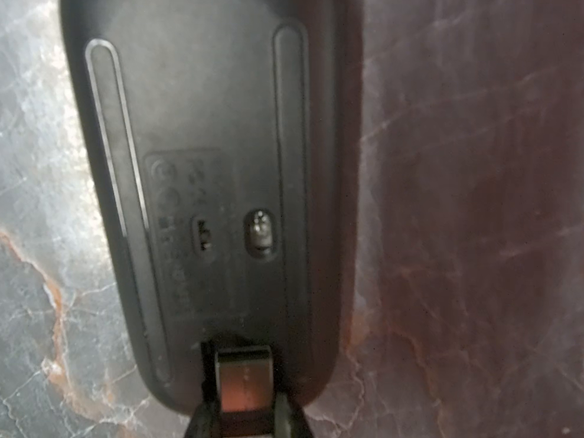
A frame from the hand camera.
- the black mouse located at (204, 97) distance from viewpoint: 3 inches
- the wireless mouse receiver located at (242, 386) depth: 4 inches
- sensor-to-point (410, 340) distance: 5 inches
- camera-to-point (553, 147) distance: 4 inches
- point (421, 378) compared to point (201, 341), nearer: Point (201, 341)
